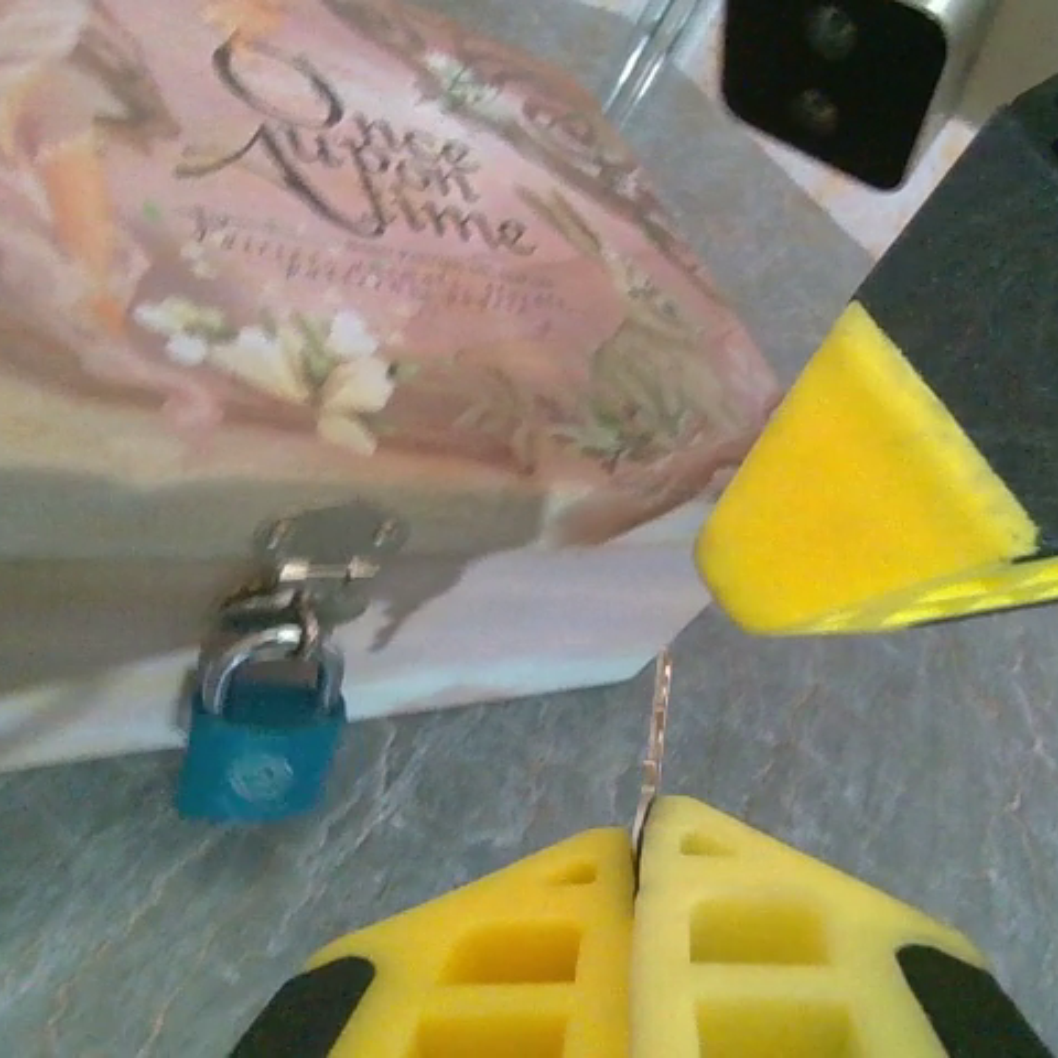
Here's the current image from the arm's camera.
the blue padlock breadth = 2.4 centimetres
